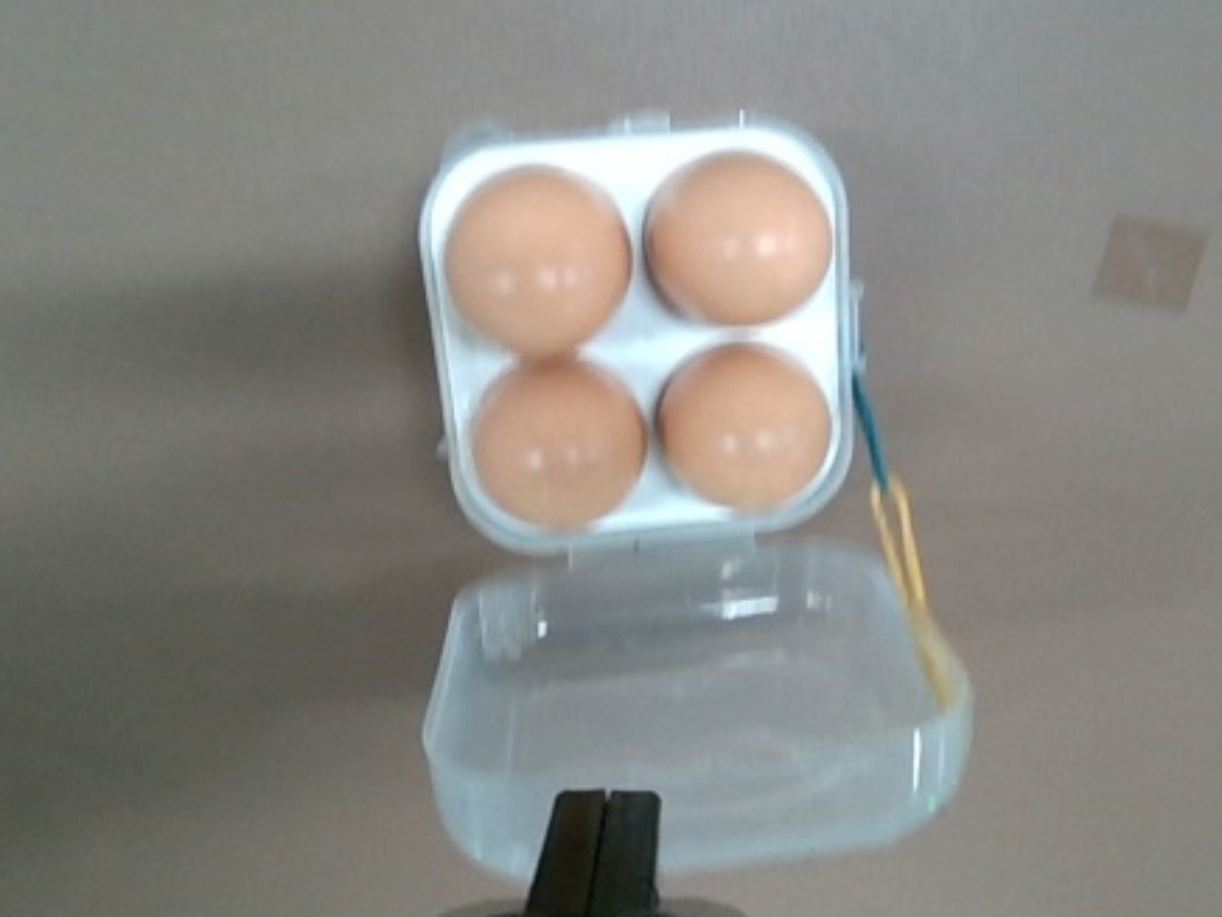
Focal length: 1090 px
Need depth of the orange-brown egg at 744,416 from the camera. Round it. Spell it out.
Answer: twenty-five centimetres
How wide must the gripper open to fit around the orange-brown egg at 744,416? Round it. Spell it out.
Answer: four centimetres
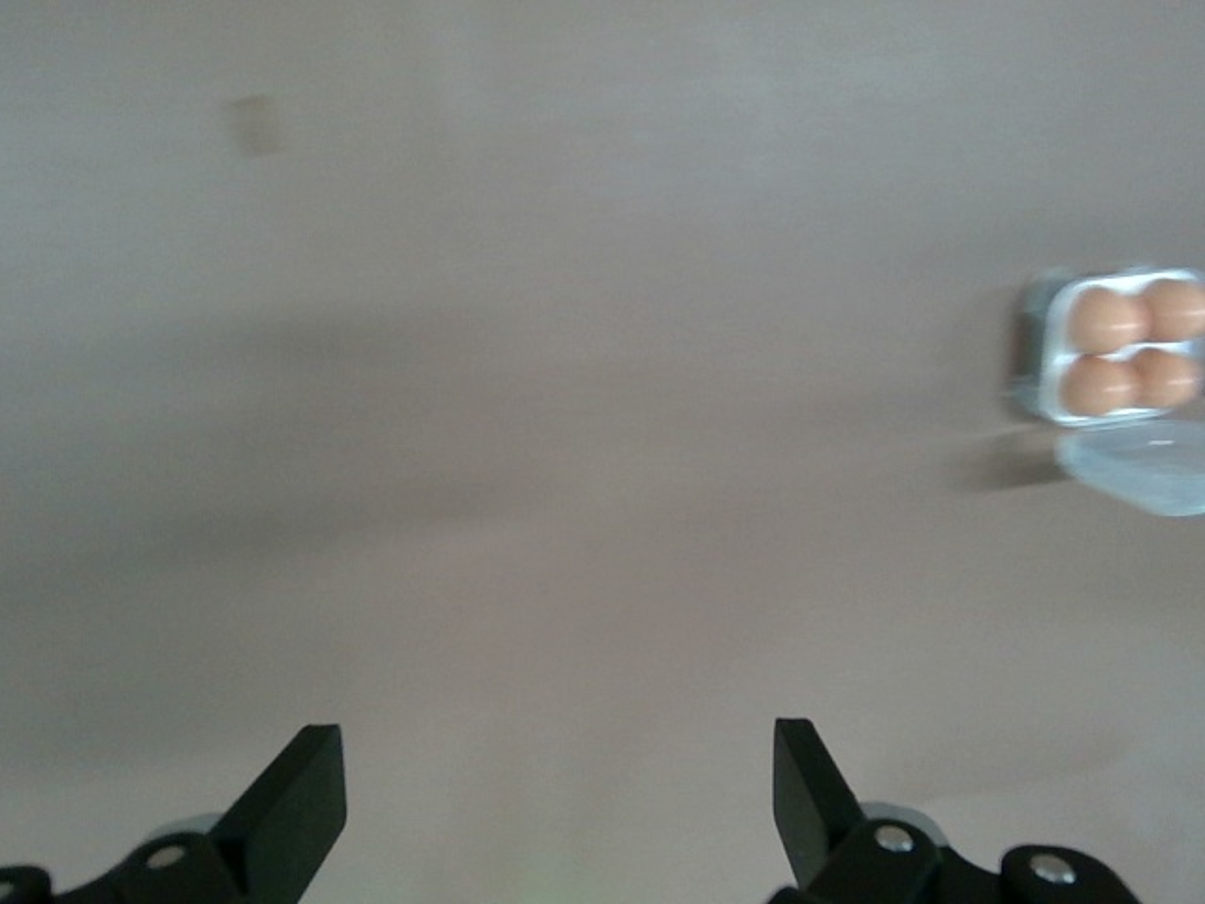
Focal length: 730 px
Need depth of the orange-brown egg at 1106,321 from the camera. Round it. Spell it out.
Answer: forty-five centimetres
